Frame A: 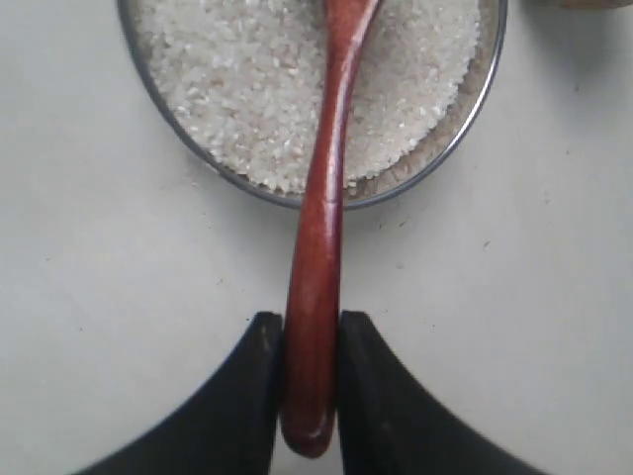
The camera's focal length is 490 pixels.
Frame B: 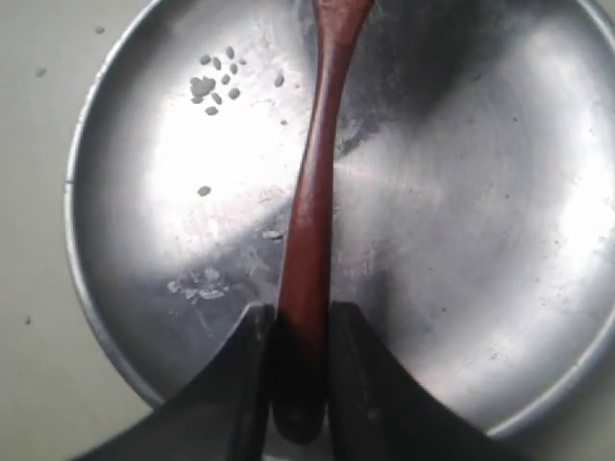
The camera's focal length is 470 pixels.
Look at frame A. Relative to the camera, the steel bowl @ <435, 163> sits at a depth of 19 centimeters.
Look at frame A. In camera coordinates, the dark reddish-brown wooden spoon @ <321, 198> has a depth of 11 centimeters.
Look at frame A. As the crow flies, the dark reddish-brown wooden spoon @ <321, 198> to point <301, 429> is 5 centimeters.
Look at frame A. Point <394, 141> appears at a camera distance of 19 centimeters.
